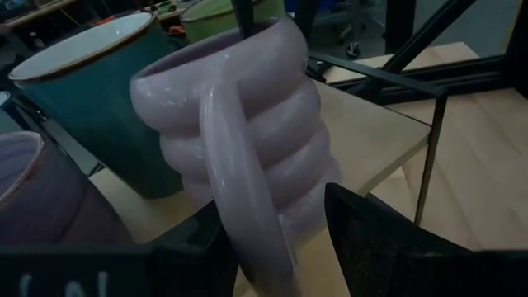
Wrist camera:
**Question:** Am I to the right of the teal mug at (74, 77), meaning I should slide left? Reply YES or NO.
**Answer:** YES.

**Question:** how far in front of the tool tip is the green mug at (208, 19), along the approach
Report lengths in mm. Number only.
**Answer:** 122

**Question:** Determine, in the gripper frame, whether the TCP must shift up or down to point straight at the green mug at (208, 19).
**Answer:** up

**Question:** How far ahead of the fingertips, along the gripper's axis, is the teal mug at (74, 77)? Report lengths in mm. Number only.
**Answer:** 50

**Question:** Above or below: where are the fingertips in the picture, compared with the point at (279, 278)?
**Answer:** Above.

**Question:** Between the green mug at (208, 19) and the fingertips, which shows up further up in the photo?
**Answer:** The green mug at (208, 19).

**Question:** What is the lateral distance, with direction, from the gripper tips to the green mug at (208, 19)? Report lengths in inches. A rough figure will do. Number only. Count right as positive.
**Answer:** -2

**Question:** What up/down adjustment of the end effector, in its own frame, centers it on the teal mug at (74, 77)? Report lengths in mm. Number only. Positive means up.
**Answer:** 44

